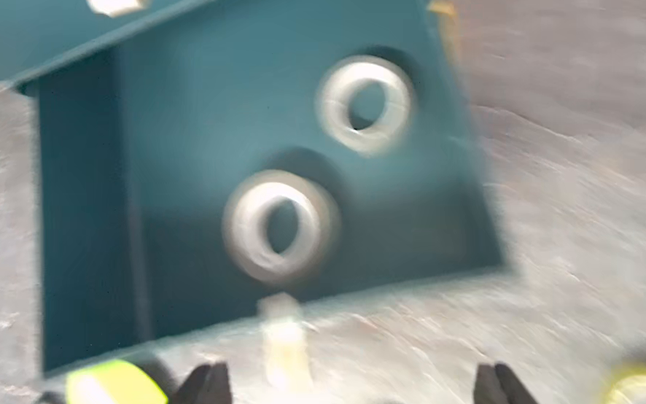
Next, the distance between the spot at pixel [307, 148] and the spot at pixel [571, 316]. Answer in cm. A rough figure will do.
About 16 cm
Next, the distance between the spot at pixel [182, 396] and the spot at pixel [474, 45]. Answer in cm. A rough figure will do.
About 27 cm
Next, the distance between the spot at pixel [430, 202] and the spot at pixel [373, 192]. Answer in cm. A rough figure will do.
About 3 cm
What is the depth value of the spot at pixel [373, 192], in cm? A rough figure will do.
About 23 cm
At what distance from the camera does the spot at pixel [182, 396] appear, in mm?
About 88 mm
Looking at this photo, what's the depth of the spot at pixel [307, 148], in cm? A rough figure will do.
About 24 cm
